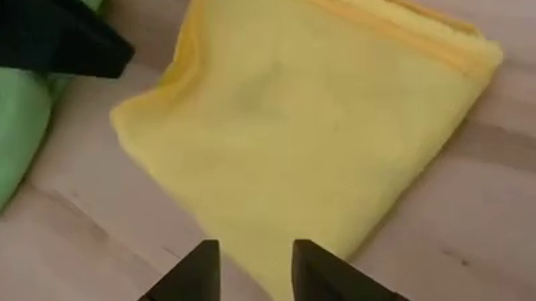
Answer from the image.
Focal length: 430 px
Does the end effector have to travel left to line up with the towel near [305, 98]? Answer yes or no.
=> no
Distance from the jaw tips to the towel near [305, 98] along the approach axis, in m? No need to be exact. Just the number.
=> 0.14
